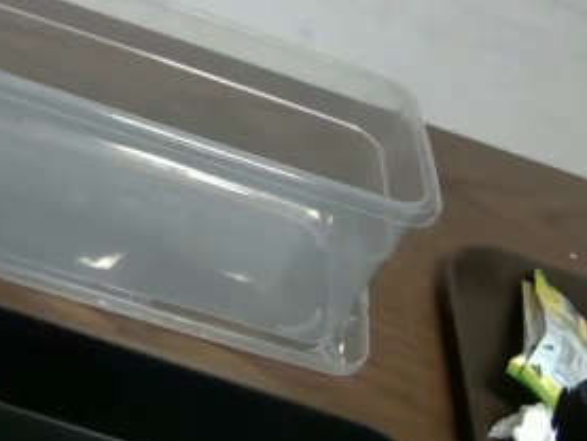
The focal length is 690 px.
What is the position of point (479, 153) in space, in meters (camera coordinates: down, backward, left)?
(-0.061, -0.631, -0.168)

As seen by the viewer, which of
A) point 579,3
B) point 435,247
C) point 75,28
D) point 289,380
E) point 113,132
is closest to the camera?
point 113,132

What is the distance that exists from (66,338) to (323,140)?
0.680 ft

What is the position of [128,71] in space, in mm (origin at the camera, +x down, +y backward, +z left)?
(-91, -410, 101)

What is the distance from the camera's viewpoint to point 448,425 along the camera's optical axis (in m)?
0.347

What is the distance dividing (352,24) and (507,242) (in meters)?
0.227

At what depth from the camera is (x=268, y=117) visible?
1.354ft

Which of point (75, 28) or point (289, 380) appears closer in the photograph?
point (289, 380)

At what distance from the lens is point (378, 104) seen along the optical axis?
38.6 cm

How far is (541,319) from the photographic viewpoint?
388 mm

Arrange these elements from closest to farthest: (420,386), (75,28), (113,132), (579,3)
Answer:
1. (113,132)
2. (420,386)
3. (75,28)
4. (579,3)

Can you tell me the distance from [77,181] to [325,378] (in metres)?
0.152

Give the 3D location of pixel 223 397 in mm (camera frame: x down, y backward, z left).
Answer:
(66, -263, 27)

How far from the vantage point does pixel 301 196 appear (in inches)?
11.36

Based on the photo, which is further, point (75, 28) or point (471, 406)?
point (75, 28)

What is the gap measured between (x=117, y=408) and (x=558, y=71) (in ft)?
1.638

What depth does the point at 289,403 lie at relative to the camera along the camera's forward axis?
26.4 cm

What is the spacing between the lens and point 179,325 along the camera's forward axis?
332mm

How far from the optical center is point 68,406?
0.880 ft

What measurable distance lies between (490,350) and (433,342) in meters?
0.037

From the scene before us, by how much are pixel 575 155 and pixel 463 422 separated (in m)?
0.390

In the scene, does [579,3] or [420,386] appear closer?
[420,386]

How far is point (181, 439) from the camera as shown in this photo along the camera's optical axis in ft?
0.898
